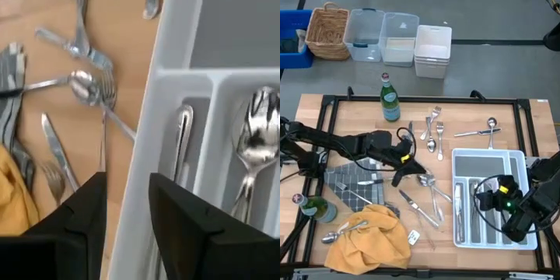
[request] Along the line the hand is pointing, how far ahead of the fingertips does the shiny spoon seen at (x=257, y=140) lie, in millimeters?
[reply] ~90 mm
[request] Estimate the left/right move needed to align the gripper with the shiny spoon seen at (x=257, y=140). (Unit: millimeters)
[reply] right 109 mm
